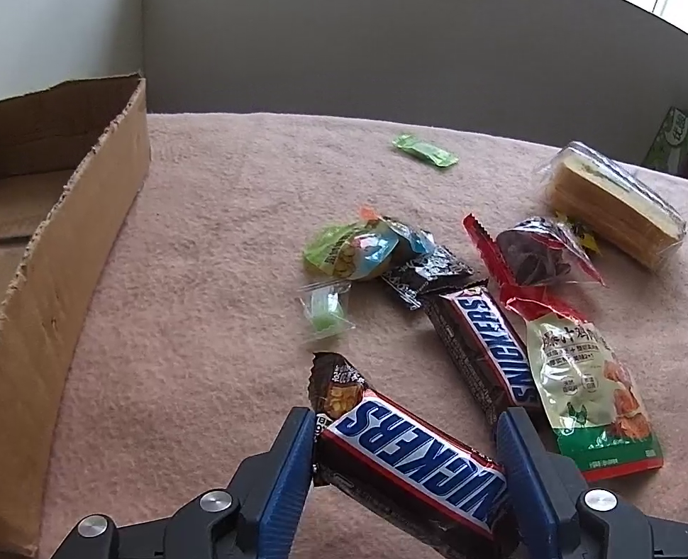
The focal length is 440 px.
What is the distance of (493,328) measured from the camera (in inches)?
6.97

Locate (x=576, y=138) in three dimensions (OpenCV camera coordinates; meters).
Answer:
(0.497, -0.319, 0.825)

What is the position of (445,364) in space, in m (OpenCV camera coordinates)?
(0.044, 0.037, 0.184)

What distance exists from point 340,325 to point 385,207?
0.107 meters

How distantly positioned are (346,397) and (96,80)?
0.867ft

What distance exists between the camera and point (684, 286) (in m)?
0.250

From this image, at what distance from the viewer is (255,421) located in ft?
0.514

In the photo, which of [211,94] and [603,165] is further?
[211,94]

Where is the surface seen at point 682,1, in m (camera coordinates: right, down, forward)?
(1.336, -1.218, 1.124)

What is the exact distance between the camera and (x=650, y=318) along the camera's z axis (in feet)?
0.727

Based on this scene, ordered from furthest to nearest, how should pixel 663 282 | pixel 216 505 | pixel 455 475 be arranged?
pixel 663 282, pixel 455 475, pixel 216 505

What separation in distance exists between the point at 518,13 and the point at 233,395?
80.0 cm

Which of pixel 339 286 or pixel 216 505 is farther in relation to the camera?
pixel 339 286

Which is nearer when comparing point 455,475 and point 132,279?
point 455,475

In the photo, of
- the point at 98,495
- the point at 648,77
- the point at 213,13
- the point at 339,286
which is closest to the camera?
the point at 98,495

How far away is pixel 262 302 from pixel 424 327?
0.076 m

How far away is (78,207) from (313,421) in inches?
5.11

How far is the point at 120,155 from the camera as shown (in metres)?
0.203

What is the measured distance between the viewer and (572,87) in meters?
0.744

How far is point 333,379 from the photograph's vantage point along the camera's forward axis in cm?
12.4

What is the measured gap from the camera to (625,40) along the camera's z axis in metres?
0.655

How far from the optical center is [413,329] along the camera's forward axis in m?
0.199

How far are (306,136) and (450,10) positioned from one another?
53.5 cm
